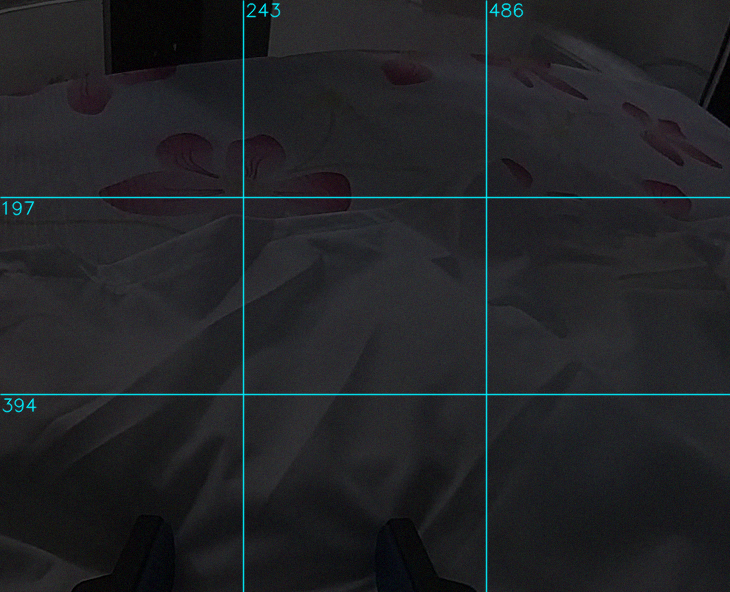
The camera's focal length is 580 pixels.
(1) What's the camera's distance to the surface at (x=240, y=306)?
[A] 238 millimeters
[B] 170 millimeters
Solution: B
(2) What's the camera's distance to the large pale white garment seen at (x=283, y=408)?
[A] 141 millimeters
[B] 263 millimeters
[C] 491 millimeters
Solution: A
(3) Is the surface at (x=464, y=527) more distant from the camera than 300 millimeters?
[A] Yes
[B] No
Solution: B
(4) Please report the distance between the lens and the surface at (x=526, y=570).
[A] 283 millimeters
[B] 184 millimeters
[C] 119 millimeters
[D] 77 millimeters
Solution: C
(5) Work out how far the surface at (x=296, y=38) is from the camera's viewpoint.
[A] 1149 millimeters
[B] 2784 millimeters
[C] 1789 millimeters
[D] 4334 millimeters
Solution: C
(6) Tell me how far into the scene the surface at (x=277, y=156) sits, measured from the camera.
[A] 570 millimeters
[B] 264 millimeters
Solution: B
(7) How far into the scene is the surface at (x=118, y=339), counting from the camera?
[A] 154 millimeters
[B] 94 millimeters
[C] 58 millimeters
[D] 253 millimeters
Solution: A
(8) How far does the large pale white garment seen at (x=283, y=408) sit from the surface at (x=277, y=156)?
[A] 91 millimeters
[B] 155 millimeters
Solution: B
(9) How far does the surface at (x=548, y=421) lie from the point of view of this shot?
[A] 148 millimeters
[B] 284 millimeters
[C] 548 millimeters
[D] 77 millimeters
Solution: A
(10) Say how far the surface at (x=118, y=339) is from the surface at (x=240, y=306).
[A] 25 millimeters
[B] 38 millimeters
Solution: B
